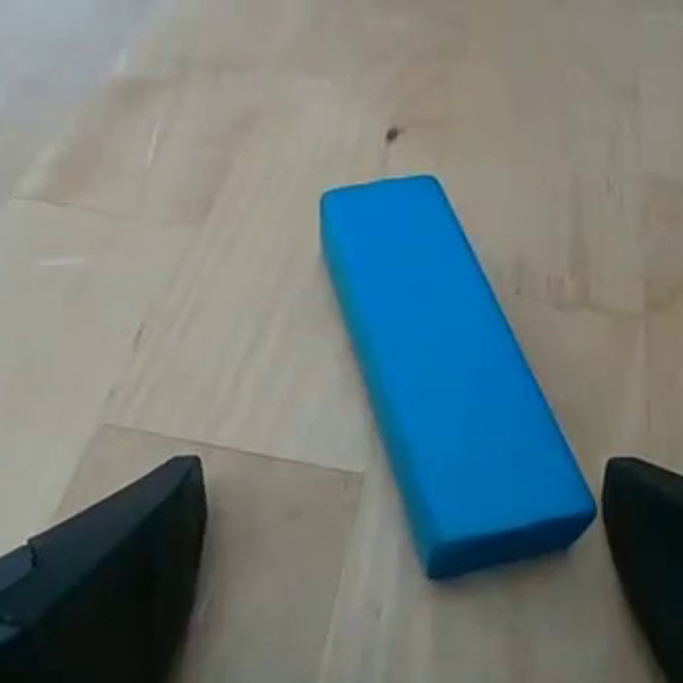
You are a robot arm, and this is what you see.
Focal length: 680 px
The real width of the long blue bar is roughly 1.0 in.
